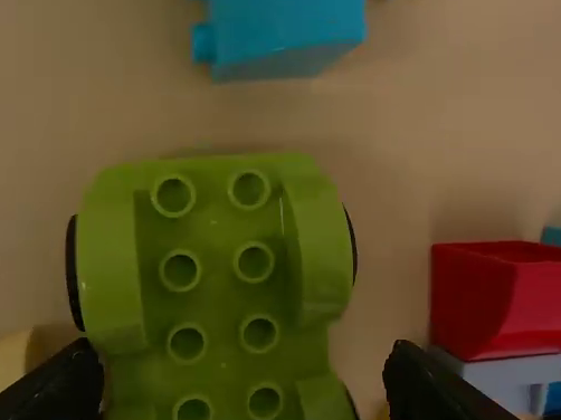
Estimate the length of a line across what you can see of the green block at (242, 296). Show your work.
Actual span ≈ 5.1 cm
Endpoints: (82, 312), (351, 286)
Apparent span = √((351 − 82)² + (312 − 286)²) = 270 px
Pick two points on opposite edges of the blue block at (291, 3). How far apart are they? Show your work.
Actual span ≈ 3.5 cm
Endpoints: (208, 7), (363, 1)
Apparent span = √((363 − 208)² + (7 − 1)²) = 155 px
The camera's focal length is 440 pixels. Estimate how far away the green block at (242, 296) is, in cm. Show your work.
Distance from the camera = focal length × actual span ÷ apparent span = 440 × 5.1 ÷ 270 = 8.3 cm
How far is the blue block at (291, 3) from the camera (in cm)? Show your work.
Distance from the camera = focal length × actual span ÷ apparent span = 440 × 3.5 ÷ 155 = 9.9 cm
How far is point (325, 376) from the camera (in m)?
0.094
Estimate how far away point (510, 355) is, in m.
0.117
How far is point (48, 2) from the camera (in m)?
0.108
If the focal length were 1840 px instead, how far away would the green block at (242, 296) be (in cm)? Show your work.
Distance from the camera = focal length × actual span ÷ apparent span = 1840 × 5.1 ÷ 270 = 34.8 cm
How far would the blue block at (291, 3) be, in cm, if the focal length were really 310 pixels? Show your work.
Distance from the camera = focal length × actual span ÷ apparent span = 310 × 3.5 ÷ 155 = 7.0 cm
